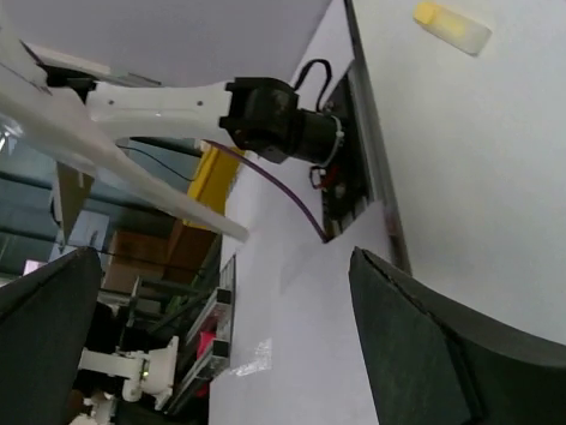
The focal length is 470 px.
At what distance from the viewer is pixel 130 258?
4922mm

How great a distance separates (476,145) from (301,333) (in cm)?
32.7

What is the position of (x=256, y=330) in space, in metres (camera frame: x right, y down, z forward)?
(-0.045, 0.193, 0.773)

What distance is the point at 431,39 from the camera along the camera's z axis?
468 mm

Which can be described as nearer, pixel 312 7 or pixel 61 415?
pixel 61 415

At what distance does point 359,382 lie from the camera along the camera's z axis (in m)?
0.445

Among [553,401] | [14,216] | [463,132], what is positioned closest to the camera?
[553,401]

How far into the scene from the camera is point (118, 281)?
4754 millimetres

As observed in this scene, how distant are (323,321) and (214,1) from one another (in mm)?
544

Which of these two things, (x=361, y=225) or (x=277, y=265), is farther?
(x=277, y=265)

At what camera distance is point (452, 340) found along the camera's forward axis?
8.2cm

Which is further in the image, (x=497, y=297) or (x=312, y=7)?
(x=312, y=7)

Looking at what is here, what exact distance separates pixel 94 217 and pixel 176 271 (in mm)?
1081

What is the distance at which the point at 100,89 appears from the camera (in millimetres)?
573

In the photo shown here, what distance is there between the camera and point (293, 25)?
0.801 meters

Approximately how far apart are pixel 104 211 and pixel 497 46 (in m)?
5.067

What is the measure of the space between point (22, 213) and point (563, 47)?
5.094 metres

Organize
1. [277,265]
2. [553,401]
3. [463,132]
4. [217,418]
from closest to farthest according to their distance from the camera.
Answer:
[553,401] → [463,132] → [277,265] → [217,418]

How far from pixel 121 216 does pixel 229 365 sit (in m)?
4.499

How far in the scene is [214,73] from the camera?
87.9 centimetres

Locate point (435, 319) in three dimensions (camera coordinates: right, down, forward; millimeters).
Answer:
(29, 20, 91)

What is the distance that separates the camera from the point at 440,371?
8.5cm

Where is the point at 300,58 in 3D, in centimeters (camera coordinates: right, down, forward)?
(3.1, -28.0, 85.1)
